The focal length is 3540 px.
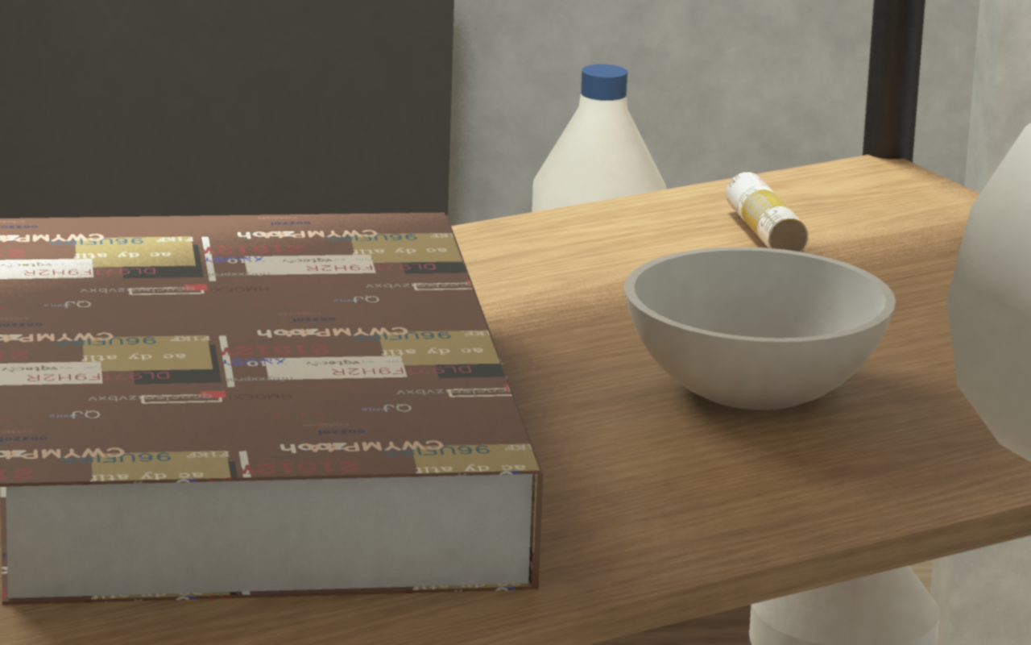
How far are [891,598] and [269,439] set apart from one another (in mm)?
341

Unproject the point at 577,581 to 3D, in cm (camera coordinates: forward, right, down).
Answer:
(95.1, 1.7, 7.0)

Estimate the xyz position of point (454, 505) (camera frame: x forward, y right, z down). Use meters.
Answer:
(0.935, -0.016, 0.048)

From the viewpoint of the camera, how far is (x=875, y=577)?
3.996 ft

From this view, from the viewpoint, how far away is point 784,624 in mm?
1220

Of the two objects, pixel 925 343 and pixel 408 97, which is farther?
pixel 408 97

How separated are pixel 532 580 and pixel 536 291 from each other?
23.0 cm

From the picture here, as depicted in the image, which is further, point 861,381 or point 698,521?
point 861,381

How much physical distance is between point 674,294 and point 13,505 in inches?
10.39

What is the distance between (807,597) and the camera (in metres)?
1.219

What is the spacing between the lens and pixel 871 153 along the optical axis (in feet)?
4.284

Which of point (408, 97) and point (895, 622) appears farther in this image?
point (408, 97)

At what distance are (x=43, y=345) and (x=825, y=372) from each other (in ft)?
0.757

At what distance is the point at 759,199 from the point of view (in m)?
1.213

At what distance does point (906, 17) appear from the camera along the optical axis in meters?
1.284

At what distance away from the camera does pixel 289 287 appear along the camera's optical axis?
105.5 cm

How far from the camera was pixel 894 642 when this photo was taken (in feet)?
3.980
